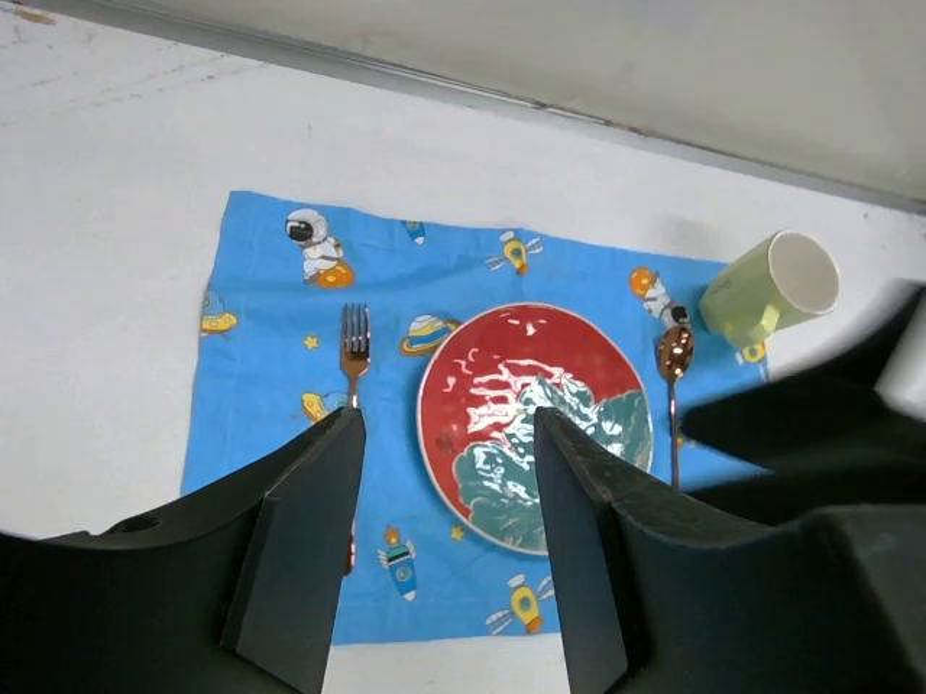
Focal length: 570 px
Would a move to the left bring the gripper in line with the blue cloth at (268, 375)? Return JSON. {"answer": true}
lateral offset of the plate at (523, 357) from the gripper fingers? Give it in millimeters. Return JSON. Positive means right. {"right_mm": 56}
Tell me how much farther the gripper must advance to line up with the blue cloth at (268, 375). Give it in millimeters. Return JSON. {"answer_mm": 185}
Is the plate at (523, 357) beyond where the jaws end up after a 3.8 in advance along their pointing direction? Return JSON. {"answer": true}
